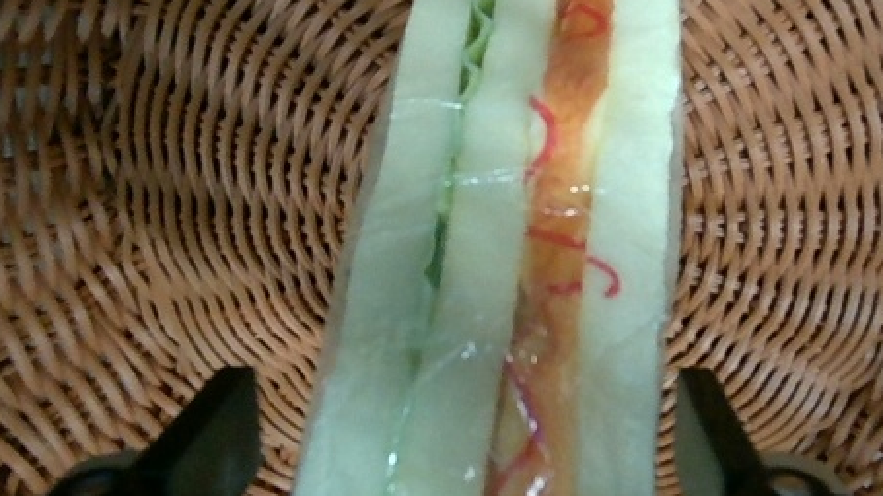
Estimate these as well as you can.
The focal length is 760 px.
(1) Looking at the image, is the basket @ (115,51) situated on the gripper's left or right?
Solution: left
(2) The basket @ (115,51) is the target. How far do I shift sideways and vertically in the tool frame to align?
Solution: 0.093 metres to the left and 0.069 metres up
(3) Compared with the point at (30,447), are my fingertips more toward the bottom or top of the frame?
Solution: top
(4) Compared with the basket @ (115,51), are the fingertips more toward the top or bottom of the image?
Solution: bottom
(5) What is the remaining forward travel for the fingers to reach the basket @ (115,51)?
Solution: around 0.041 metres
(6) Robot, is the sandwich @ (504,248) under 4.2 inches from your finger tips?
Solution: yep
